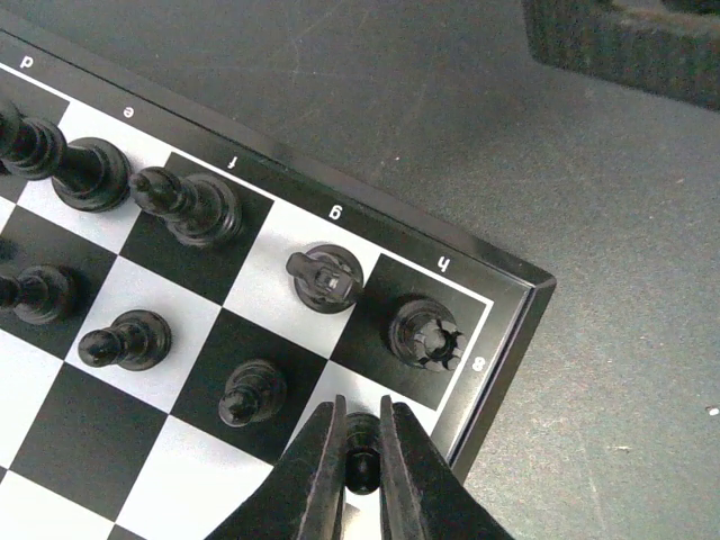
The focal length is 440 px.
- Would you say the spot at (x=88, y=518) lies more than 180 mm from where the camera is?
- nope
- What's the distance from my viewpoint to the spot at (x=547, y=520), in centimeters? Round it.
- Approximately 13 cm.
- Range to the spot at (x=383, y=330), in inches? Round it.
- It's 5 in away.
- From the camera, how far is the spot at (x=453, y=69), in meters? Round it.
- 0.14 m or so.
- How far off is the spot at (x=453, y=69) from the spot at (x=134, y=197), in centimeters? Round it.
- About 10 cm, straight-line.
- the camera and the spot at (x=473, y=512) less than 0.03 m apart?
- nope
